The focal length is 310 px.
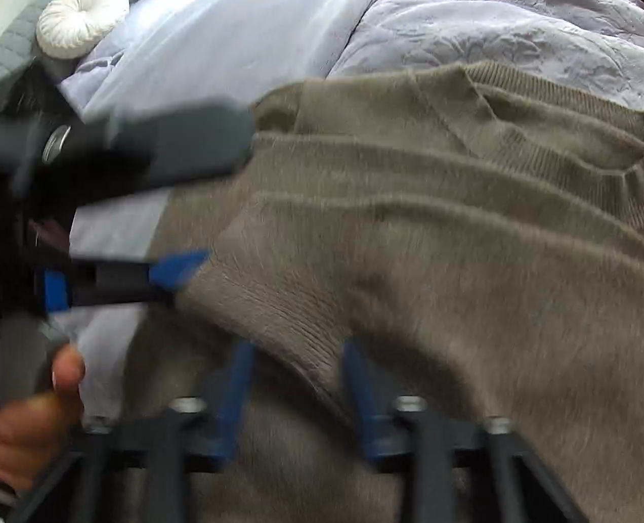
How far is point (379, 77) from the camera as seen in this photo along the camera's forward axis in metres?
0.176

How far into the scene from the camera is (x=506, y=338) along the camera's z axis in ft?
0.370

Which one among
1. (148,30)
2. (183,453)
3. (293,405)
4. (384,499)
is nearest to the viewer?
(183,453)

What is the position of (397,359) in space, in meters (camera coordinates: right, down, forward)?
(0.033, 0.042, 0.127)

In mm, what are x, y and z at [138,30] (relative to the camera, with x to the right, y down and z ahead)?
(-483, -644, 565)

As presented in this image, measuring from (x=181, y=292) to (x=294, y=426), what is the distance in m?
0.088

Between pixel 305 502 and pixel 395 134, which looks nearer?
pixel 305 502

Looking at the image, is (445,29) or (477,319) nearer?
(477,319)

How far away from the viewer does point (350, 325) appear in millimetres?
138

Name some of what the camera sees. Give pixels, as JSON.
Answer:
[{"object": "round white cushion", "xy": [81, 18]}]

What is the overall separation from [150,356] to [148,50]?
500mm

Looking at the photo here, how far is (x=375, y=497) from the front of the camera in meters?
0.107

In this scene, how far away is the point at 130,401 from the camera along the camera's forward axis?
0.169 m

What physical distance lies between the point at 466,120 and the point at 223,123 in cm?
13.7

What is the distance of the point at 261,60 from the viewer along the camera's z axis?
0.241 m

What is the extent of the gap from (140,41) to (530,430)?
2.552 ft

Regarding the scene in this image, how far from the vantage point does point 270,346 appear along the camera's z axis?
0.136m

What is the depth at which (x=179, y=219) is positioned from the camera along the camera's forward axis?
20.5cm
